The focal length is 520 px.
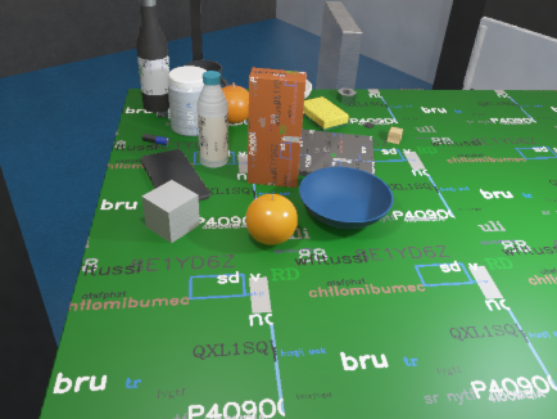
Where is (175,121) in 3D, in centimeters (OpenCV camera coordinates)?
(-19.9, -17.0, 101.6)

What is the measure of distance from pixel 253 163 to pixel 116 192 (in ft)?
0.761

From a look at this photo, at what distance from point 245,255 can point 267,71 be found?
28.7 centimetres

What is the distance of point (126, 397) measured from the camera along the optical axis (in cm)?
58.4

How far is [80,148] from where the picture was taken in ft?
8.770

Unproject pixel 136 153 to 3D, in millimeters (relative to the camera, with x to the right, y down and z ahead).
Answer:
(-262, -103, 974)

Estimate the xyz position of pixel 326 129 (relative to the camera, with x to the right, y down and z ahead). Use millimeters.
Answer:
(99, -166, 1074)

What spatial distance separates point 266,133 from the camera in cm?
85.2

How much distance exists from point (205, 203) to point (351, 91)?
0.507 m

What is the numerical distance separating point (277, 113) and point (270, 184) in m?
0.138

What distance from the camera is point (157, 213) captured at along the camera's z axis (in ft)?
2.532

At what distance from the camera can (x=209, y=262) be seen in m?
0.756

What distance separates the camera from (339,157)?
980 millimetres

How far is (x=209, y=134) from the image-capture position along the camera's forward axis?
0.908 m

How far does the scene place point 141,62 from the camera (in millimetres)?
1041

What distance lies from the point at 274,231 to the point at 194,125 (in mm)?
361

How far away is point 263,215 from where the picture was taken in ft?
2.454
